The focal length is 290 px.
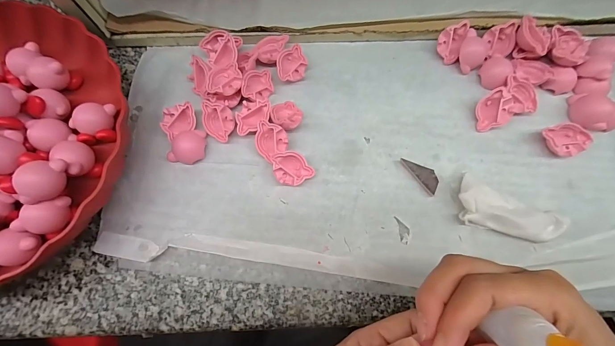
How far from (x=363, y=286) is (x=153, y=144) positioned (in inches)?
8.55

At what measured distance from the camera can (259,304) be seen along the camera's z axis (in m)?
0.223

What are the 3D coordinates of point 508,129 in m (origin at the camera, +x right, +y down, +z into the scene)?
(0.179, -0.038, 0.256)

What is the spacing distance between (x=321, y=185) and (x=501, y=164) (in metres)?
0.158

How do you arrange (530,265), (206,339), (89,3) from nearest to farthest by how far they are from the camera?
(530,265) → (89,3) → (206,339)

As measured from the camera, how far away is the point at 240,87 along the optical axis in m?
0.248

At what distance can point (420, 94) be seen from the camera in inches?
10.55

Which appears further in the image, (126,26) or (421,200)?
(126,26)

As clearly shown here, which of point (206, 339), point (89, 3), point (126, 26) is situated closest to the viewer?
point (89, 3)

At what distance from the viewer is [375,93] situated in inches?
10.52

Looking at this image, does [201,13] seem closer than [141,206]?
No

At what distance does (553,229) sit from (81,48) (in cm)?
42.6

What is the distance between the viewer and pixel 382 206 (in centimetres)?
23.9

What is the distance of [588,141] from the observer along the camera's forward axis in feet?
0.777

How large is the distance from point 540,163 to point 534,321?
185 millimetres

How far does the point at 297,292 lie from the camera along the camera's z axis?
0.225 m

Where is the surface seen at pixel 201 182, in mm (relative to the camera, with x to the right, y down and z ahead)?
(-92, 8, 248)

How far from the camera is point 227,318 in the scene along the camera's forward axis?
22.1cm

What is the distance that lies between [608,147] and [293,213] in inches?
11.17

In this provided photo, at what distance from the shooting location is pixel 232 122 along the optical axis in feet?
0.821

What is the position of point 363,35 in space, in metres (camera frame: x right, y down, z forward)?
(0.054, -0.132, 0.275)

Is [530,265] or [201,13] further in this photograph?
[201,13]

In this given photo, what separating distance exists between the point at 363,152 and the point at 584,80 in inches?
8.31
